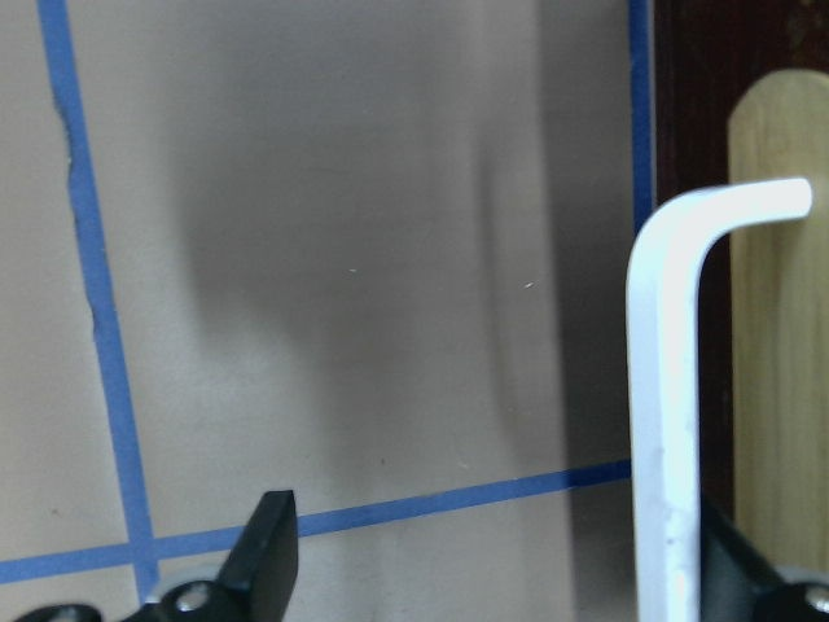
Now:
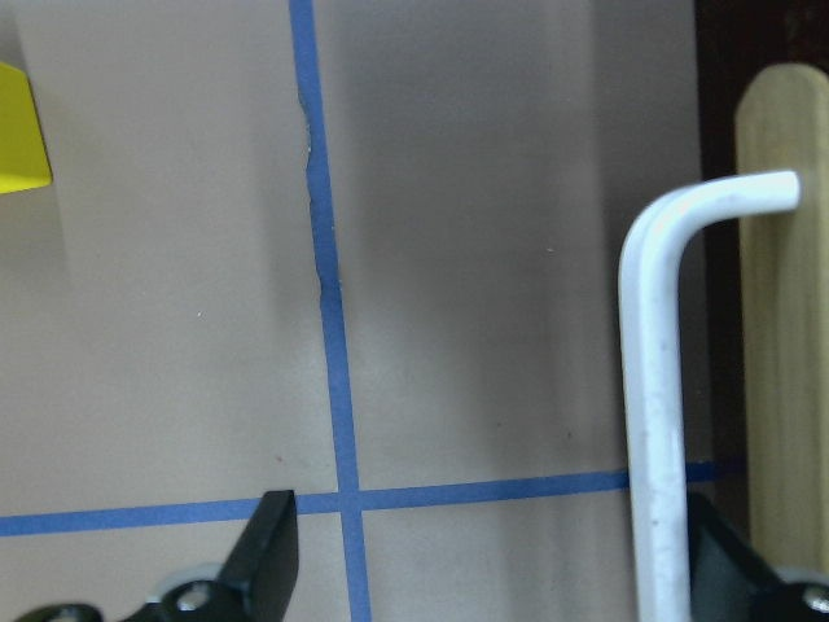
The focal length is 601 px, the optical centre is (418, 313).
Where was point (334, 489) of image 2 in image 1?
[124, 539]
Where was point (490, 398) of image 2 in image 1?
[296, 428]
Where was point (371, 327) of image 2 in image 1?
[156, 358]
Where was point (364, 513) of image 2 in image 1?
[161, 563]
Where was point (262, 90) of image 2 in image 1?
[6, 91]
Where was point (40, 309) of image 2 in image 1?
out of view
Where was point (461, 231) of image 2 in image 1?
[255, 250]
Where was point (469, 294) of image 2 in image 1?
[267, 319]
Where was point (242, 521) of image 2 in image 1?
[15, 585]
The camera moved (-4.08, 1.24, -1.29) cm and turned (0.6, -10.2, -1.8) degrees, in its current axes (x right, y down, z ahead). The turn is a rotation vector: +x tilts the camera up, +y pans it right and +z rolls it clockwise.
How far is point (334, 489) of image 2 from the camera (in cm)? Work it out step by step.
Match in image 1: (124, 539)
Lens distortion: small
Without the rotation = (124, 539) rotated by (-0.6, 10.2, 1.8) degrees = (240, 524)
Parallax in x = 240 - 334 = -94 px
Pixels from centre = 240 - 418 = -178 px
Depth = (focal length * move right - pixels from centre * move ahead) / parallax = (601 * (-4.08) - (-178) * (-1.29)) / (-94) = (-2452.08 - 229.62) / (-94) = -2681.7 / (-94) = 28.5 cm
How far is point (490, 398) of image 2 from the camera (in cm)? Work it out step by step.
Match in image 1: (296, 428)
Lens distortion: small
Without the rotation = (296, 428) rotated by (-0.6, 10.2, 1.8) degrees = (401, 430)
Parallax in x = 401 - 490 = -89 px
Pixels from centre = 401 - 418 = -17 px
Depth = (focal length * move right - pixels from centre * move ahead) / parallax = (601 * (-4.08) - (-17) * (-1.29)) / (-89) = (-2452.08 - 21.93) / (-89) = -2474.01 / (-89) = 27.8 cm
